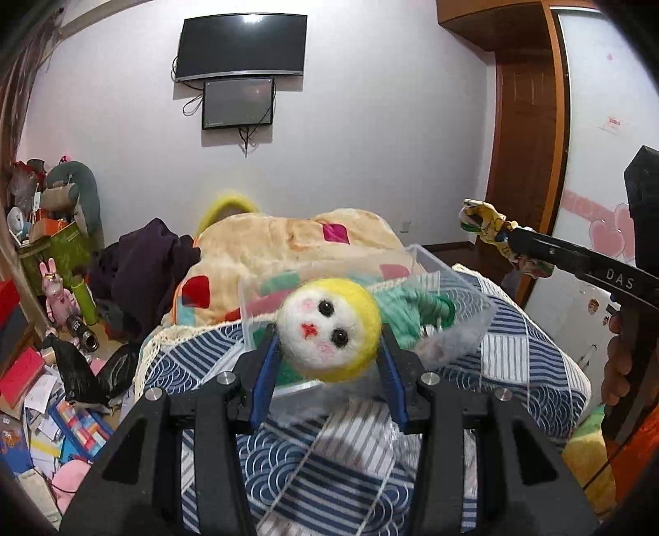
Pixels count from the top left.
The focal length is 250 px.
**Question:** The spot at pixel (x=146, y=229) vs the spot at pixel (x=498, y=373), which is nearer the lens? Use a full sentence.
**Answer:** Looking at the spot at pixel (x=146, y=229) and the spot at pixel (x=498, y=373), the camera sits closer to the spot at pixel (x=498, y=373).

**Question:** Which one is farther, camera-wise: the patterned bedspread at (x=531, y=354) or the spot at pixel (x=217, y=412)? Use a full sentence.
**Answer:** Of the patterned bedspread at (x=531, y=354) and the spot at pixel (x=217, y=412), the one farther from the camera is the patterned bedspread at (x=531, y=354).

